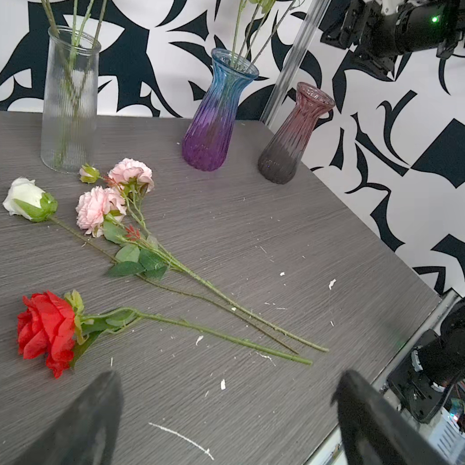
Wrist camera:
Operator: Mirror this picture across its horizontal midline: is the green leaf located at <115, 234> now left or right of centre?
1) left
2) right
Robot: 1) left
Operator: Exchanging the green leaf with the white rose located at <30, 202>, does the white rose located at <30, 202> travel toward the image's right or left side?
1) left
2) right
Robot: 2) right
